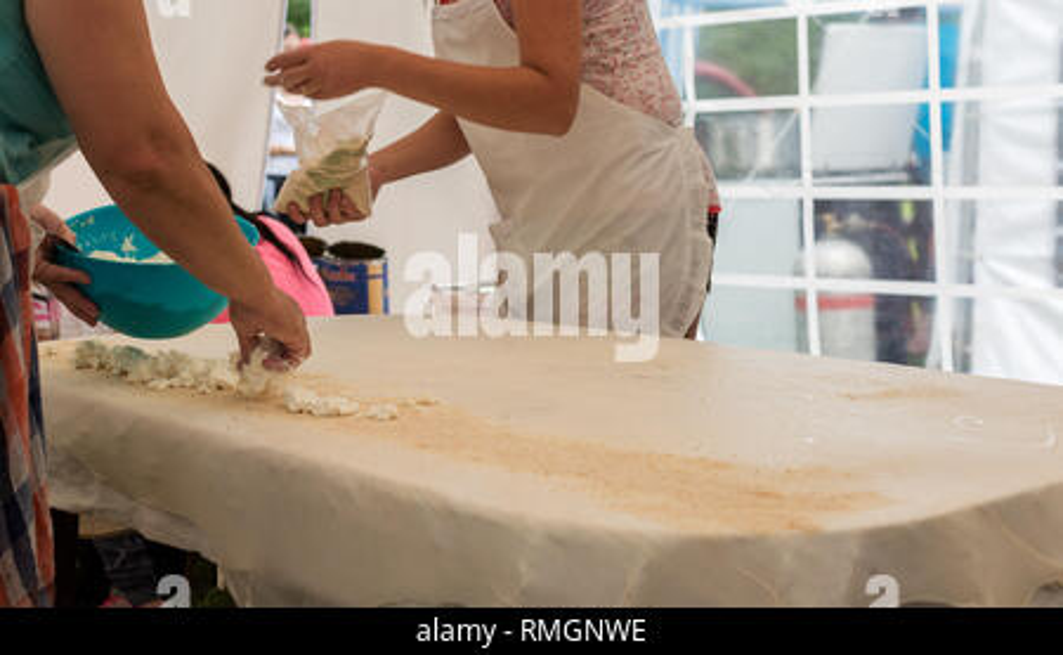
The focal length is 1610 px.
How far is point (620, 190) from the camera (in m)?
2.713
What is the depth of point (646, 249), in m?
2.721
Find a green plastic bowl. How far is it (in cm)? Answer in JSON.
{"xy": [140, 280], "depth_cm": 216.8}
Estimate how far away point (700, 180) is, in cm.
275.1
